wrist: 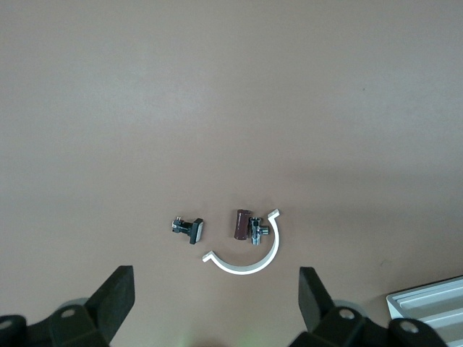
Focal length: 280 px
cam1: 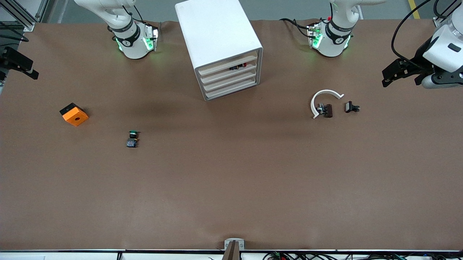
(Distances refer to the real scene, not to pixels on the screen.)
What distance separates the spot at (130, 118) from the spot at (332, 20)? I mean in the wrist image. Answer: 45.3 cm.
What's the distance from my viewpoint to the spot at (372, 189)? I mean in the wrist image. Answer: 60.0 cm.
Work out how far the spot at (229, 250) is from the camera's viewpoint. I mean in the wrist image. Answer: 63.2 cm.
